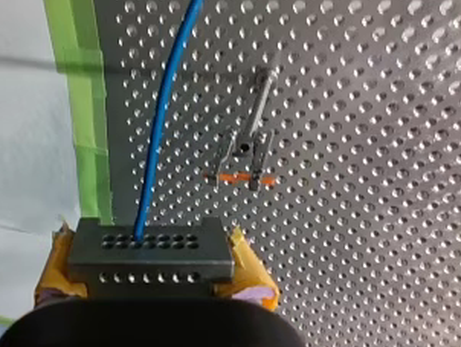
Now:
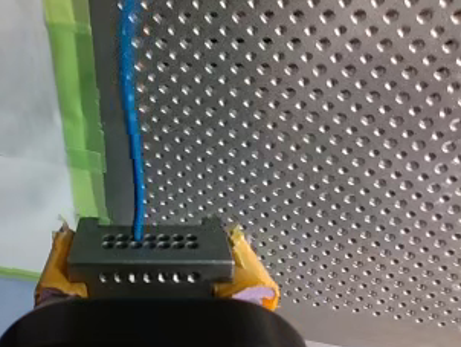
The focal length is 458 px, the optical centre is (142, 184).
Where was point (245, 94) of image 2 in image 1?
[222, 204]
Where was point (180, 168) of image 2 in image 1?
hidden
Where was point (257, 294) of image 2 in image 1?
on the gripper
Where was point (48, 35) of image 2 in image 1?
[73, 151]
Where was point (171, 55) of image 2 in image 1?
[167, 173]
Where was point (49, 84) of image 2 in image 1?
[72, 184]
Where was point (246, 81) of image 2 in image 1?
[223, 196]
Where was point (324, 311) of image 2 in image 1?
out of view
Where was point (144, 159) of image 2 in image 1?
hidden
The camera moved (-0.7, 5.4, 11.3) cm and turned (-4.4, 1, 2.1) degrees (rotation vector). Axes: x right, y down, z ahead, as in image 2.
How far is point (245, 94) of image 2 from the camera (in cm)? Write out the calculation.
Same point in image 1: (222, 204)
Lens distortion: small
Without the rotation = (222, 204) rotated by (4.4, -1, -2.1) degrees = (214, 166)
Shift in y = 166 - 94 = 72 px
Pixels from centre = 166 - 184 = -18 px
Depth = (focal length * move down - pixels from centre * move ahead) / shift = (458 * 5.4 - (-18) * 11.3) / 72 = (2473.2 - (-203.4)) / 72 = 2676.6 / 72 = 37.2 cm
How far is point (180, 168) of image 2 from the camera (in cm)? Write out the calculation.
Same point in image 1: hidden, so can't triangulate
Depth ~ 43.7 cm
